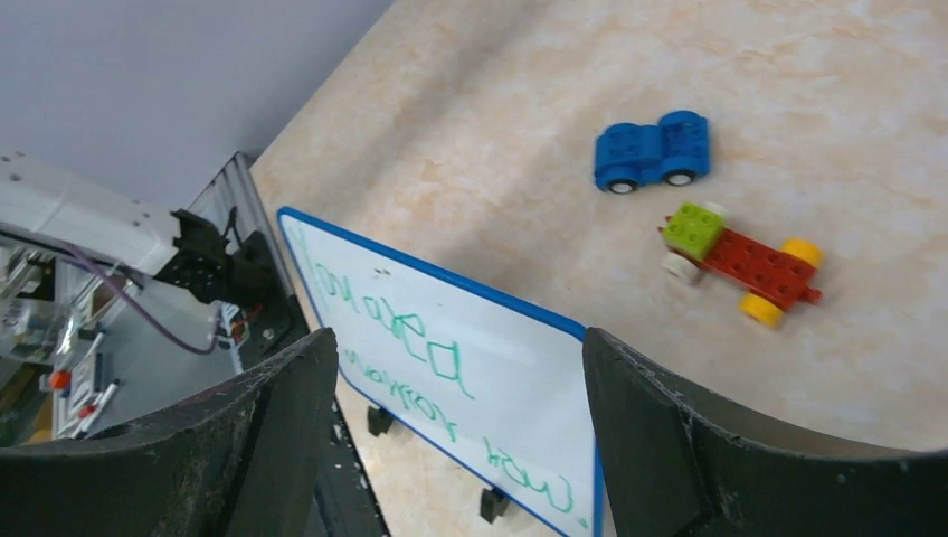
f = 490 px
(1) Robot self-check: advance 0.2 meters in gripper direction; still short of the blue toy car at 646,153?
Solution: yes
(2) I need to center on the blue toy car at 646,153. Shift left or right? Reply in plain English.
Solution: Right, that's it.
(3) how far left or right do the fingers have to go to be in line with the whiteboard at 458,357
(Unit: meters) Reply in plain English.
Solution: It's 0.006 meters left.
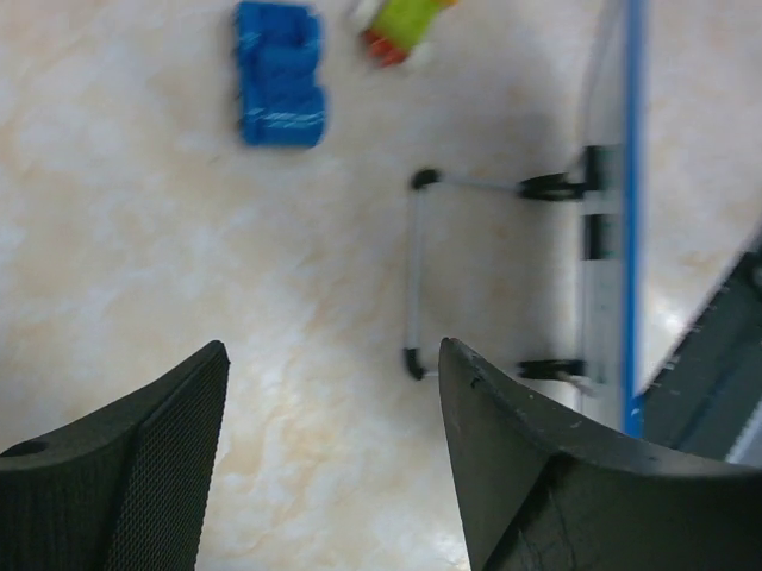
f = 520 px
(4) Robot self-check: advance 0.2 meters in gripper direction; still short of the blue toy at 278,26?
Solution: yes
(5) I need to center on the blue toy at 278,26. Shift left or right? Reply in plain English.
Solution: Left, that's it.
